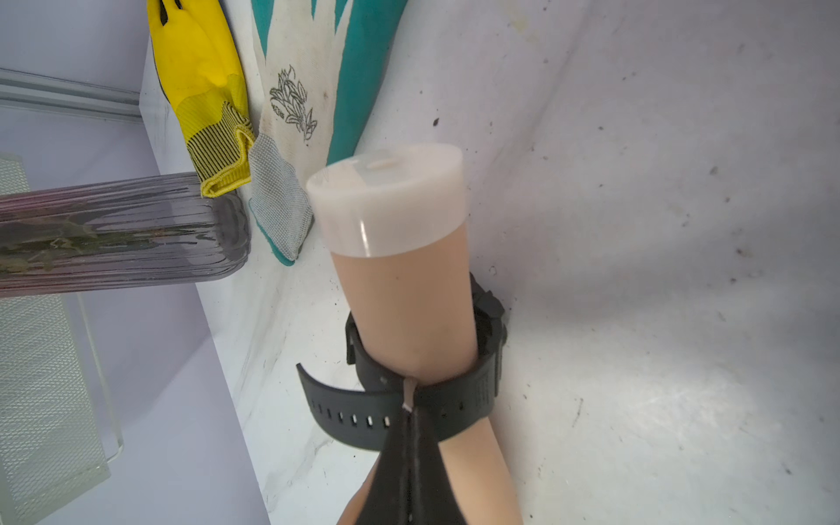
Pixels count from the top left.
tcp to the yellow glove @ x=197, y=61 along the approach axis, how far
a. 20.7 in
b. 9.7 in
b. 9.7 in
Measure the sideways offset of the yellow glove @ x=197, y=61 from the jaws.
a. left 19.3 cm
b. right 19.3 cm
a. left 19.3 cm
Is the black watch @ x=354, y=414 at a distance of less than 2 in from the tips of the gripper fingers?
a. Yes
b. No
a. Yes
